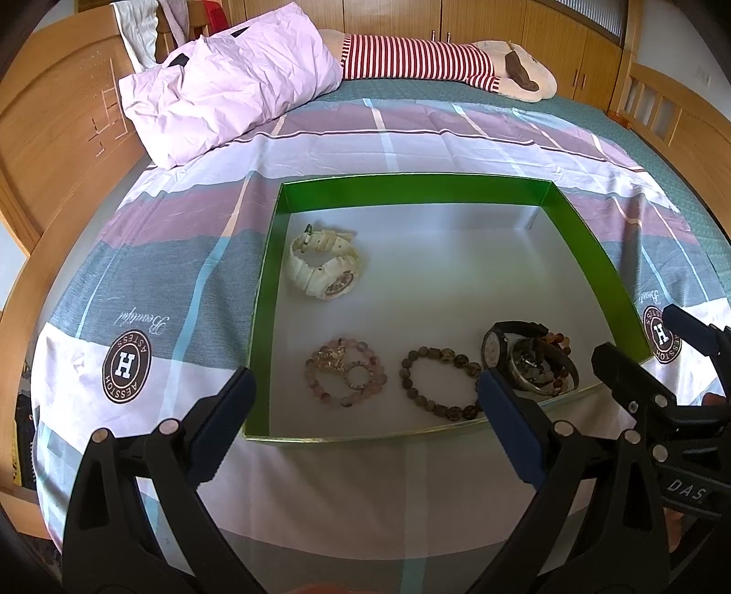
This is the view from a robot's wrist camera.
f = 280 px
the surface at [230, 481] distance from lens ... 15 centimetres
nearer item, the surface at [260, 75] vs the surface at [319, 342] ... The surface at [319, 342]
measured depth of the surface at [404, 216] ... 27 centimetres
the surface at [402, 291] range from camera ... 25 centimetres
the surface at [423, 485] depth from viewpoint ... 16 centimetres
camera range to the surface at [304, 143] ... 43 centimetres
